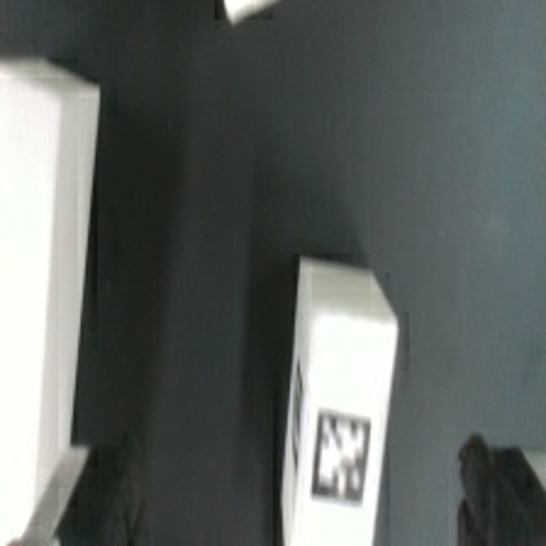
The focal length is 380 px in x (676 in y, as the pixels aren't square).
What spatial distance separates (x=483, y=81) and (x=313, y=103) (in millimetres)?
70

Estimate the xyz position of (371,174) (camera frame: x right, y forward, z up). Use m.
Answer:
(0.040, 0.160, 0.022)

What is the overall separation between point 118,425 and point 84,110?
77 millimetres

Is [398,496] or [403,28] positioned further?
[398,496]

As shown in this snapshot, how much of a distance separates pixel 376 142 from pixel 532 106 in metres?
0.066

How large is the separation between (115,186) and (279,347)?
0.078 metres

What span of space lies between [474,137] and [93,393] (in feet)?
0.567

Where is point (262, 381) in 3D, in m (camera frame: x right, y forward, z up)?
(-0.007, 0.172, -0.028)

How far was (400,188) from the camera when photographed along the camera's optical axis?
162 mm

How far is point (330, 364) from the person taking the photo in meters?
0.136

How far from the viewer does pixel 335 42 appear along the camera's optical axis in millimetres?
152

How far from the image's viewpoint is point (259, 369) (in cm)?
17.1

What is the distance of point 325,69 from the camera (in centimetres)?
15.3

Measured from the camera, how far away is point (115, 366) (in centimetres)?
16.7

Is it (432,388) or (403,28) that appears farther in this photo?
(432,388)

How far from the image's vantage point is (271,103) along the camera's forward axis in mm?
154

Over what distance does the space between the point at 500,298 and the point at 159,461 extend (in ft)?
0.520

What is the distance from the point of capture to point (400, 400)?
17.7cm

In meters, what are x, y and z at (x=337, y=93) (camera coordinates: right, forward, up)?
(0.024, 0.155, 0.040)

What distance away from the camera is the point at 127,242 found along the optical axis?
0.524ft
